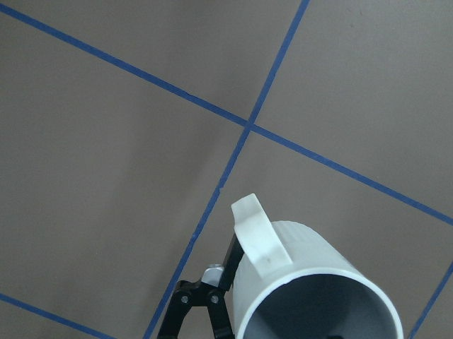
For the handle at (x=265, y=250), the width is 2 cm.
